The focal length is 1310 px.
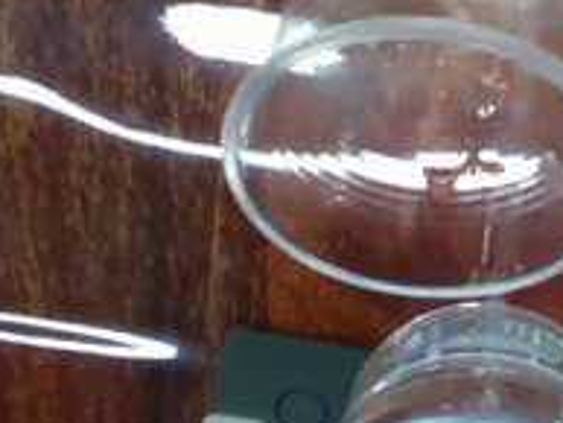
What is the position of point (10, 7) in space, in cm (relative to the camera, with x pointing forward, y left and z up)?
(44.0, 8.5, 6.5)

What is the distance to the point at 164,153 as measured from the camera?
483 mm

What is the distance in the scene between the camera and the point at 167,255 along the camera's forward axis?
52.9 cm

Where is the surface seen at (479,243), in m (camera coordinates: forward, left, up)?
(0.263, -0.040, -0.006)

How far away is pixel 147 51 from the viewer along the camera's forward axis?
1.455 ft

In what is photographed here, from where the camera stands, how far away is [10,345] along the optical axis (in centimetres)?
59.7

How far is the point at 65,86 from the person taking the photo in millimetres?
464

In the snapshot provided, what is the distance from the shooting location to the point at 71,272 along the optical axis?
54.7cm

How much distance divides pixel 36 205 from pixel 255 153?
0.922ft

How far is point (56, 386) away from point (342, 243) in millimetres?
378

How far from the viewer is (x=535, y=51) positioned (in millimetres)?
221

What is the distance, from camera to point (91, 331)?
578 millimetres

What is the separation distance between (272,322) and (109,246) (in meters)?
0.075

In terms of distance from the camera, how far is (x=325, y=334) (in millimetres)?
555

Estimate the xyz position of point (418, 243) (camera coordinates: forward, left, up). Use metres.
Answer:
(0.266, -0.028, -0.006)
